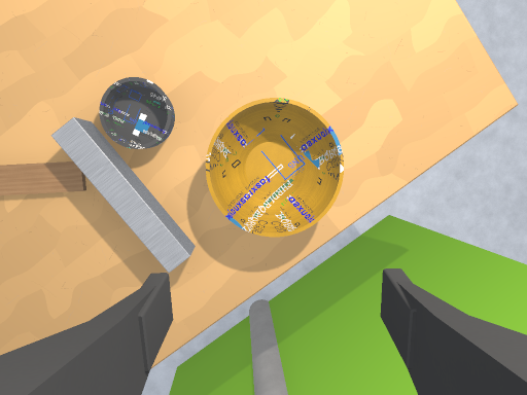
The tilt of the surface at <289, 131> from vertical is 42 deg.
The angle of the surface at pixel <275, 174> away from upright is 90 deg.
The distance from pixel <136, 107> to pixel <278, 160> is 17 cm.
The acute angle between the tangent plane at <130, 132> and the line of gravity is 90 deg.
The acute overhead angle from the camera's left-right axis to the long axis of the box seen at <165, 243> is 52 deg.
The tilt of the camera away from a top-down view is 7 deg.
